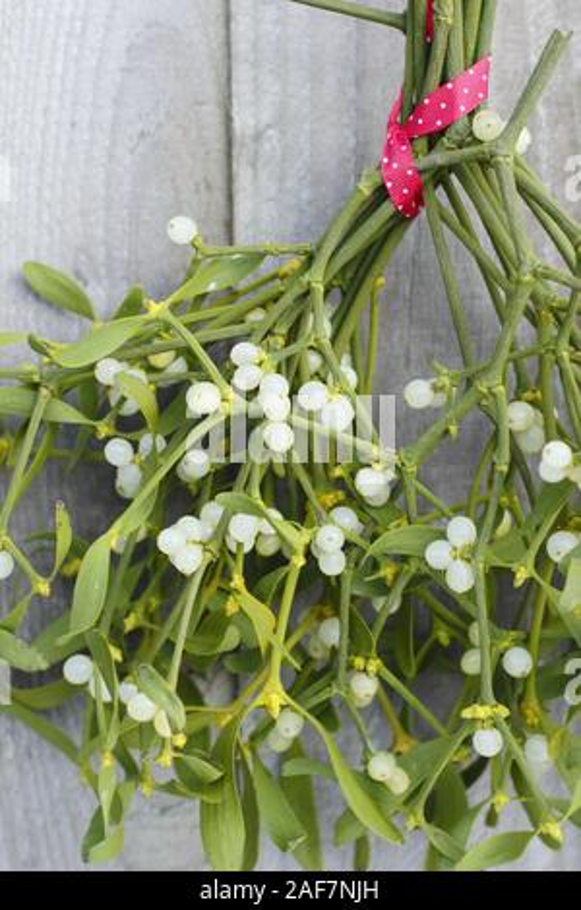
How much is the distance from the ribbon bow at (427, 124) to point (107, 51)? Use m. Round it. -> 0.12m.
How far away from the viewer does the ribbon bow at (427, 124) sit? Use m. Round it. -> 0.61m.
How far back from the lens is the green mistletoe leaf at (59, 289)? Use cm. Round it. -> 65cm.
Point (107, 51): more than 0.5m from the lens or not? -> Yes.
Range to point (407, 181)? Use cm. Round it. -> 61cm.
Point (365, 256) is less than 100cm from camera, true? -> Yes.
